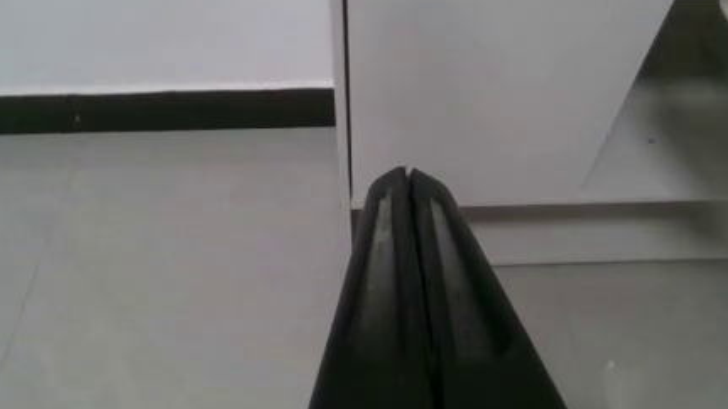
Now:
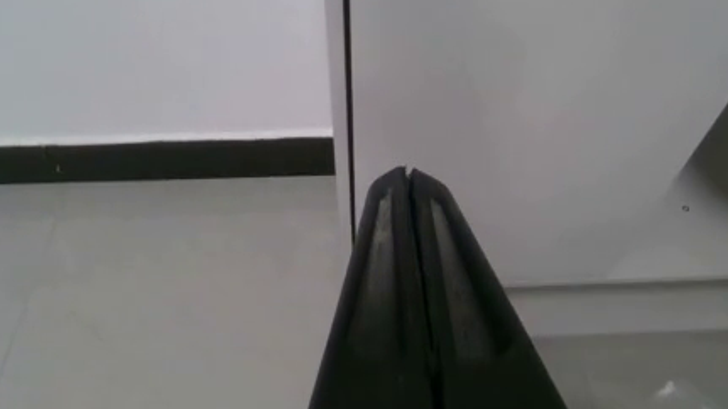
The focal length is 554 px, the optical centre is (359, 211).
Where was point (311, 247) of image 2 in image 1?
[312, 188]
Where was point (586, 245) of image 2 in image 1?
[557, 161]
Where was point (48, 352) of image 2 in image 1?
[72, 279]
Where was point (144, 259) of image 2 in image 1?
[158, 199]
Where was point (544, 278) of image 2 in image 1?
[521, 196]
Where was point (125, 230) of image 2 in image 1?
[140, 174]
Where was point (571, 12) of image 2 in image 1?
out of view
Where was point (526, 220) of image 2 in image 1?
[501, 132]
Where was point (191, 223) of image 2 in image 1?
[201, 168]
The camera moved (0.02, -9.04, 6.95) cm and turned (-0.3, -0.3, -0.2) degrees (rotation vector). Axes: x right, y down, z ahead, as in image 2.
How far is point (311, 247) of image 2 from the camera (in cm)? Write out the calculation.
Match in image 1: (312, 188)
Lens distortion: small
Corrected for the turn = (312, 188) rotated by (0.3, 0.3, 0.2) degrees = (315, 185)
Disparity in y = 185 - 247 = -62 px
Pixels from centre = 185 - 211 = -26 px
Depth = (focal length · move down - pixels from centre · move ahead) / disparity = (554 · (-9.04) - (-26) · 6.95) / (-62) = (-5008.16 - (-180.7)) / (-62) = -4827.46 / (-62) = 77.9 cm
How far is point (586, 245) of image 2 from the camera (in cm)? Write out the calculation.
Match in image 1: (557, 161)
Lens distortion: small
Corrected for the turn = (557, 161) rotated by (0.3, 0.3, 0.2) degrees = (561, 159)
Disparity in y = 159 - 245 = -86 px
Pixels from centre = 159 - 211 = -52 px
Depth = (focal length · move down - pixels from centre · move ahead) / disparity = (554 · (-9.04) - (-52) · 6.95) / (-86) = (-5008.16 - (-361.4)) / (-86) = -4646.76 / (-86) = 54.0 cm
